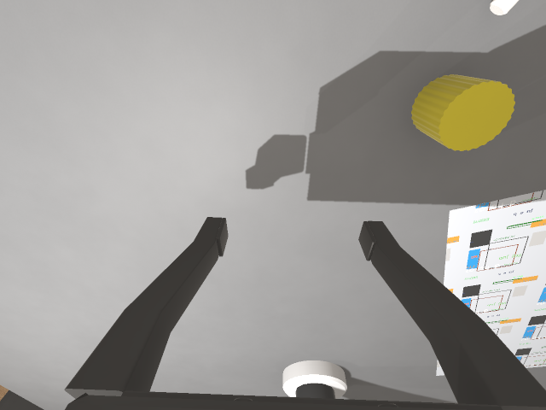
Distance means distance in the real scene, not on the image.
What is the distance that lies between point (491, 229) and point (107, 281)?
360 millimetres

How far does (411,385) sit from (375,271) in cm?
27.1

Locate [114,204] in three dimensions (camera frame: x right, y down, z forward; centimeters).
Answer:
(-12.9, 0.0, 19.3)

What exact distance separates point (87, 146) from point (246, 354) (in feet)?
1.01

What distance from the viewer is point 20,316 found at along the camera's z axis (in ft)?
0.96

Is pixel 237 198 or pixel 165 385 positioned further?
pixel 165 385

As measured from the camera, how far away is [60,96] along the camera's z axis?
0.15m

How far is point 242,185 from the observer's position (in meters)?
0.18

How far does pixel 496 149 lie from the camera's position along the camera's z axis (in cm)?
15.6

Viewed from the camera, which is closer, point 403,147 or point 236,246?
point 403,147

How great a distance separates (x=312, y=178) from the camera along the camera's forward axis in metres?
0.17

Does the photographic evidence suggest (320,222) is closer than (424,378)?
Yes

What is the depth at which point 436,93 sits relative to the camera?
0.13m

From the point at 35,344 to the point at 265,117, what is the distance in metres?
0.45

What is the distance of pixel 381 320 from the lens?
0.27 meters

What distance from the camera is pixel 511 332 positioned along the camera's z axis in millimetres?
270

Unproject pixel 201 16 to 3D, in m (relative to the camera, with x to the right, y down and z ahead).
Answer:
(-0.037, -0.098, 0.124)
